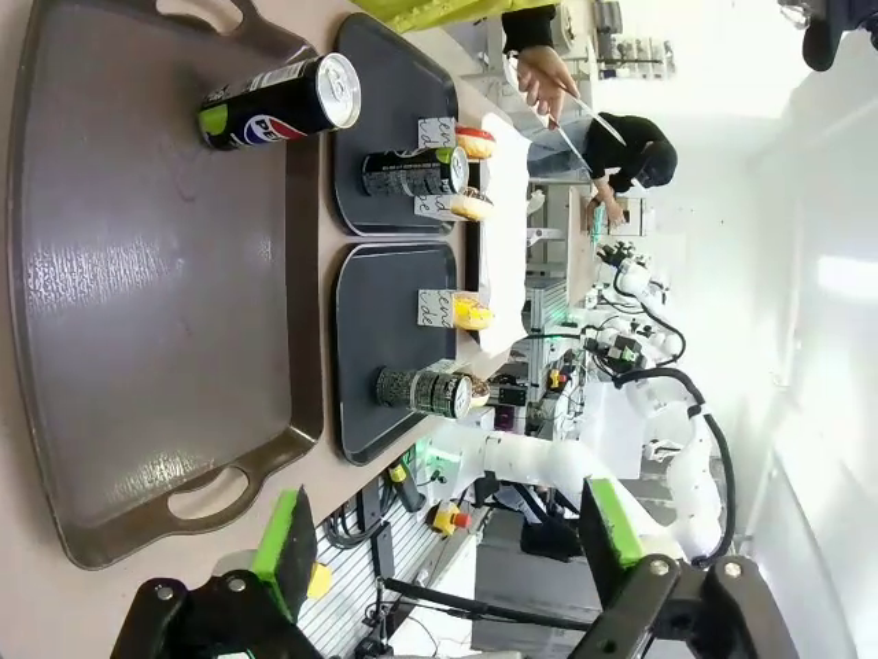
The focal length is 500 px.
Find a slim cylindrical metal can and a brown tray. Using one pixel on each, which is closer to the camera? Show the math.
Slim cylindrical metal can: at (428, 391), depth ≈ 57.0 cm
Brown tray: at (162, 253), depth ≈ 31.1 cm
Depths: 31.1 < 57.0
Answer: brown tray
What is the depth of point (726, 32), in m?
3.575
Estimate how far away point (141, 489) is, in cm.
30.5
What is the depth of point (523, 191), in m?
1.046
